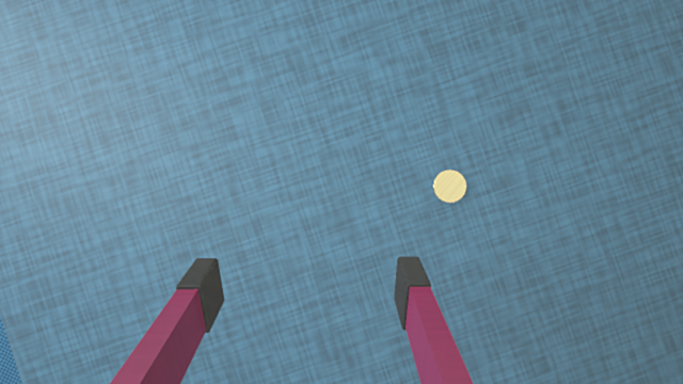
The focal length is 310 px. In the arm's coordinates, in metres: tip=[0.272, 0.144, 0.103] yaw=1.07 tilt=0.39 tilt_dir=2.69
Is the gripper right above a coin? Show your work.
Coin: at (449, 186)
Going straight down, the gripper lands at: (321, 247)
Offset right in the image: about 0.083 m
Offset up in the image: about 0.040 m
Image right, in the arm's axes = (cos(yaw), sin(yaw)) = (cos(1.07), sin(1.07)) = (0.480, 0.877)
Image up, in the arm's axes = (-sin(yaw), cos(yaw)) = (-0.877, 0.480)
Move = offset right * image right + offset up * image up = 0.083 * (0.480, 0.877) + 0.040 * (-0.877, 0.480) = (0.005, 0.092) m
Goal = tip + move = (0.272, 0.144) + (0.005, 0.092) = (0.277, 0.236) m
Distance to move = sqrt(0.005^2 + 0.092^2) = 0.092 m
Lined up (within 0.02 m)? 0.092 >= 0.02, so no
